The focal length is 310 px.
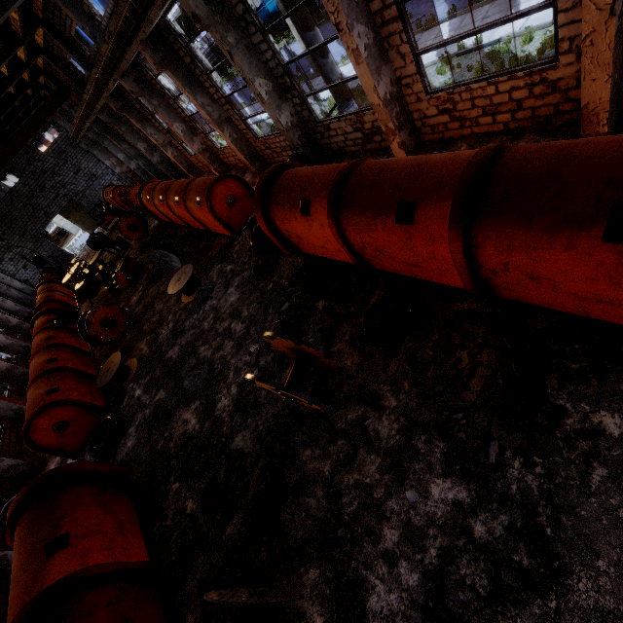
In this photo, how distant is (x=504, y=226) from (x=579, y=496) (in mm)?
3701

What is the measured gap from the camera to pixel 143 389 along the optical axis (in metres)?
11.9

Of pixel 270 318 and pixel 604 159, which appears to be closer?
pixel 604 159

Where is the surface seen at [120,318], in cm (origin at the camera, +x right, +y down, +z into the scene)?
(-949, 36, 1546)

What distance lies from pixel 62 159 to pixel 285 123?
1441 inches

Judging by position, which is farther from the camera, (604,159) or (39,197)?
(39,197)

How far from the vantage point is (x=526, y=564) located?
3965 millimetres

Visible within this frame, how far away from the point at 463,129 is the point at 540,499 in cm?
857

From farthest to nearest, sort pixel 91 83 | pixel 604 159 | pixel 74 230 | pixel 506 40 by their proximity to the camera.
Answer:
pixel 74 230 → pixel 91 83 → pixel 506 40 → pixel 604 159

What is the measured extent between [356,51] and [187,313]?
34.0ft

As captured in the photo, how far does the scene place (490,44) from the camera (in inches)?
422

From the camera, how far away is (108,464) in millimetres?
9273

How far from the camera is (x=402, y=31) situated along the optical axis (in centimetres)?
714

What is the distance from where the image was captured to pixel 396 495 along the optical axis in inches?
203

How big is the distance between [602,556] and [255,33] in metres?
13.8

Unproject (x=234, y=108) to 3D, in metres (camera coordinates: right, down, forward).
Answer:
(-3.39, -8.90, 13.66)

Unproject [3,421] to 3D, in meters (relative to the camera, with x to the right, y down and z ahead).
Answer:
(-15.29, 5.48, 15.46)

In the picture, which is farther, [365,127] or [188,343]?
[188,343]

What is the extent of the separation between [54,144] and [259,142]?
33177 mm

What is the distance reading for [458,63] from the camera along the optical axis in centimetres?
1106

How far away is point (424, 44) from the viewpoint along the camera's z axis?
13.7m

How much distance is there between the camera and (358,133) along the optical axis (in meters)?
10.7

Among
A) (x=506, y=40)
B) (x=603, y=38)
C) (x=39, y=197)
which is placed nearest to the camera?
(x=603, y=38)
